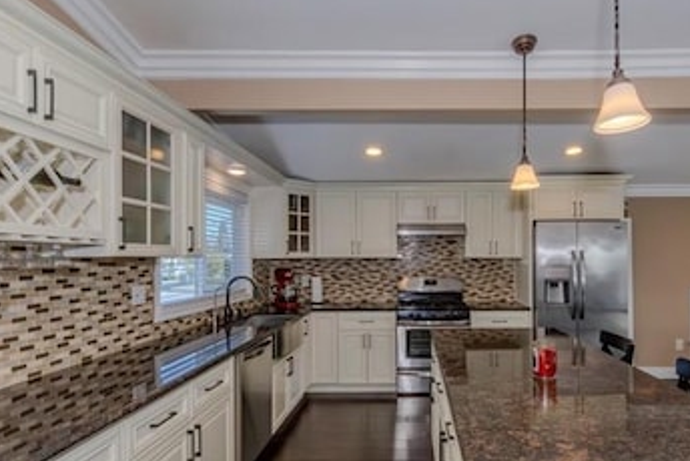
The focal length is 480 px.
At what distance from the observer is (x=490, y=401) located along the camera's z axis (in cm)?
152

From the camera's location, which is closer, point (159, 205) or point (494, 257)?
point (159, 205)

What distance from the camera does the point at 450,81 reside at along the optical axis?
8.93 feet

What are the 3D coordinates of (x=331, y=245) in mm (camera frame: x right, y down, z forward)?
(-106, 174, 5075)

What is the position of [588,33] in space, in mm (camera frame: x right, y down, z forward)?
(1235, -985, 2358)

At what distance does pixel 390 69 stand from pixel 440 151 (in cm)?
162

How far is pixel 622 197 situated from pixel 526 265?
1.14m

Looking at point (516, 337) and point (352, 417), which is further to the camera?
point (352, 417)

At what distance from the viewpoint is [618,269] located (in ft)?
14.4

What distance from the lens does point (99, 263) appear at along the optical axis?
8.25 ft

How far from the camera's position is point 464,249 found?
5.04 meters

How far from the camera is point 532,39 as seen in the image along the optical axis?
2.42 metres

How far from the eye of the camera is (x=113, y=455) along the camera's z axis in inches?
64.5

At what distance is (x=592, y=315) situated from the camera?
439 cm

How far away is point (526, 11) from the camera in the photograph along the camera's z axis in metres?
2.19

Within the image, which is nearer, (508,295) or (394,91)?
(394,91)

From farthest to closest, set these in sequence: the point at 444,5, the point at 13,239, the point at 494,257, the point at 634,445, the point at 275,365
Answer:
the point at 494,257, the point at 275,365, the point at 444,5, the point at 13,239, the point at 634,445

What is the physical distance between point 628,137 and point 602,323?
1.75m

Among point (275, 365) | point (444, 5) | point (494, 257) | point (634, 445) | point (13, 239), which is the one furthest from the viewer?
point (494, 257)

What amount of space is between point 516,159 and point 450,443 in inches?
128

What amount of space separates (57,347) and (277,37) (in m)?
1.81

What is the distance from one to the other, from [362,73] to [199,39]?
88 centimetres

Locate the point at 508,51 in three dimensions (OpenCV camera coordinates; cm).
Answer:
(90, -97, 258)
